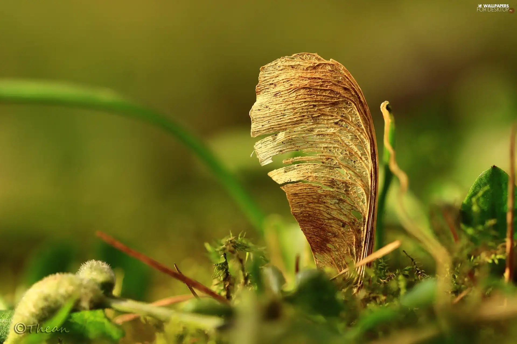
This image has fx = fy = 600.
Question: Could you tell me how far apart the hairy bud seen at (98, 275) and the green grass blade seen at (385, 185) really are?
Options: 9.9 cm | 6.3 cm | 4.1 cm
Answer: 4.1 cm

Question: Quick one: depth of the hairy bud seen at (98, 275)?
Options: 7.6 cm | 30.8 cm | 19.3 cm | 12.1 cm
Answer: 7.6 cm

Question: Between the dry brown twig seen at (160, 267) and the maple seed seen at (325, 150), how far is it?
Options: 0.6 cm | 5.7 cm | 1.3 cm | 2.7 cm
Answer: 2.7 cm

